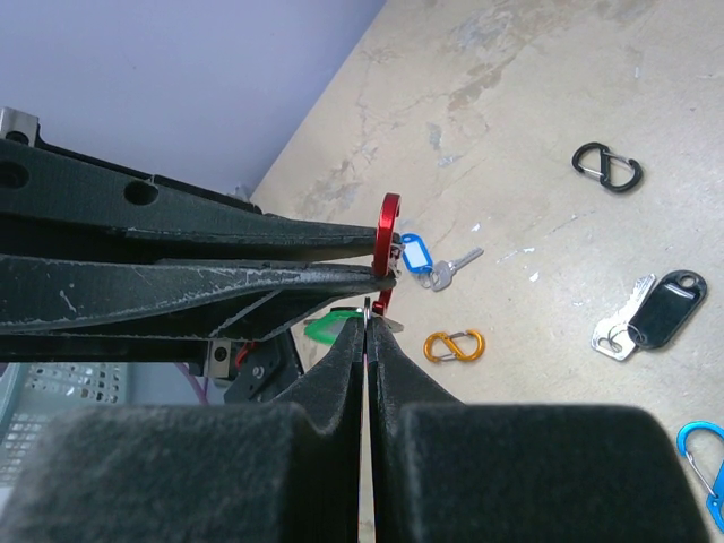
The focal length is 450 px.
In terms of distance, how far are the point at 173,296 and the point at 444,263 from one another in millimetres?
266

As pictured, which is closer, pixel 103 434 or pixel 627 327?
pixel 103 434

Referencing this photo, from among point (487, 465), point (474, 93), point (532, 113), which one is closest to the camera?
point (487, 465)

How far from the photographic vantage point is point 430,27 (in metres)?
0.509

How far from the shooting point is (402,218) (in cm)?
42.8

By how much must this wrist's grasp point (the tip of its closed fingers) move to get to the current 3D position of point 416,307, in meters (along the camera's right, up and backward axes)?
(0.041, -0.009, -0.226)

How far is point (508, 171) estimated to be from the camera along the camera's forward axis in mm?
354

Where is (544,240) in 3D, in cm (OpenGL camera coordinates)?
(12.2, 2.6, -31.0)

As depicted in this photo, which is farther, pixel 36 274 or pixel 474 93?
pixel 474 93

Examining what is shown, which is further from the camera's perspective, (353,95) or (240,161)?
(240,161)

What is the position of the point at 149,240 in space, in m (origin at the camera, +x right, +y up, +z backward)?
(-0.067, 0.011, -0.135)

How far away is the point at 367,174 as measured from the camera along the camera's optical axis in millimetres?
497

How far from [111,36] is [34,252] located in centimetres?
57.6

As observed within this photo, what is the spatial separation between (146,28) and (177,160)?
18.3 centimetres

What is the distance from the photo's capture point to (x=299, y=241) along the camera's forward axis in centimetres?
13.6

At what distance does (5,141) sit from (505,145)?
33.2 cm

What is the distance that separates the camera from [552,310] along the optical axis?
0.947ft

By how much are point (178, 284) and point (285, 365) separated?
35.6cm

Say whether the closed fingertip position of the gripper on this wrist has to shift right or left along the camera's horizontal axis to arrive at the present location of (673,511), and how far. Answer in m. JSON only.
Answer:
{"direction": "right", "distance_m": 0.022}

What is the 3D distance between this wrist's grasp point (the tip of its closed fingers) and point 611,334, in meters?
0.178

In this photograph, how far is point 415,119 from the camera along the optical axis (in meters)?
0.468

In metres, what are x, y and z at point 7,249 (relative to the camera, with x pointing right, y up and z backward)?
(-0.103, 0.008, -0.125)

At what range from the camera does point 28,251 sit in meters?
0.127

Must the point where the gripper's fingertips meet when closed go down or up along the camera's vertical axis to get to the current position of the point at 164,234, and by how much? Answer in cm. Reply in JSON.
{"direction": "up", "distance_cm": 2.9}

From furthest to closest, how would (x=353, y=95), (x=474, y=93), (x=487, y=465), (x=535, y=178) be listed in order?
(x=353, y=95) > (x=474, y=93) > (x=535, y=178) > (x=487, y=465)

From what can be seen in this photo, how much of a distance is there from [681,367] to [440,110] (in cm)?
31.6

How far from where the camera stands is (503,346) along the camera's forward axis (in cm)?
30.5
